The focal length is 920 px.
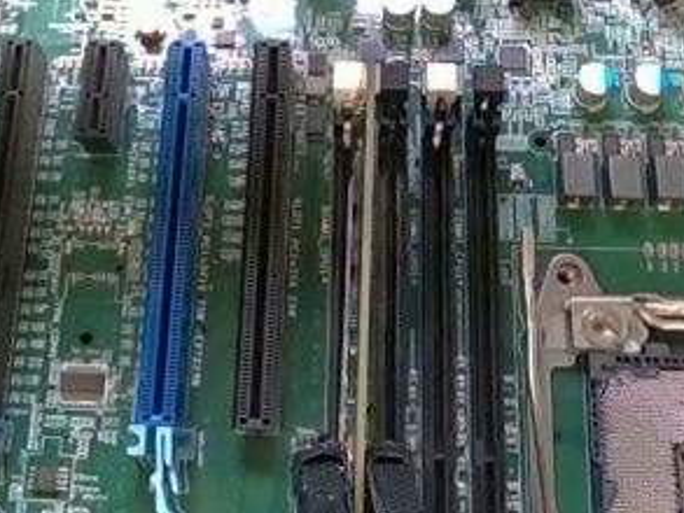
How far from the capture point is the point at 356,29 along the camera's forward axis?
22.5 centimetres

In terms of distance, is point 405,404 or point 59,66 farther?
point 59,66

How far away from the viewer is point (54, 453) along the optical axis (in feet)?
0.65

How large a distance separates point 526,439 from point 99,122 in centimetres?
11.8

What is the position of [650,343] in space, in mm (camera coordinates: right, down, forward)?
(66, 19, 202)

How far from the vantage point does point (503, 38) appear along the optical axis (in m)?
0.23

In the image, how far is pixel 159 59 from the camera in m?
0.22

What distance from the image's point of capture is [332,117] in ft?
0.69

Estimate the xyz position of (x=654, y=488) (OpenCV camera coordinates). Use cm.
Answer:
(6.4, 4.8, 19.4)

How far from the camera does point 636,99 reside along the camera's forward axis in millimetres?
217

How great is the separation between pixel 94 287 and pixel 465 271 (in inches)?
3.31

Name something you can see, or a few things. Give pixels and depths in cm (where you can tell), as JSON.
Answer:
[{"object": "motherboard", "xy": [73, 334], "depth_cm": 20.5}, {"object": "ram", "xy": [367, 264]}]

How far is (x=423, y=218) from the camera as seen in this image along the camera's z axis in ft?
0.69

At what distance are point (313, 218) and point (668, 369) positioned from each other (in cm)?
8.3

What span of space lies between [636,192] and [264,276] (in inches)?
3.31

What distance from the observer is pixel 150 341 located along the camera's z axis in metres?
0.20

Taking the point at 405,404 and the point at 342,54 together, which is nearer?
the point at 405,404
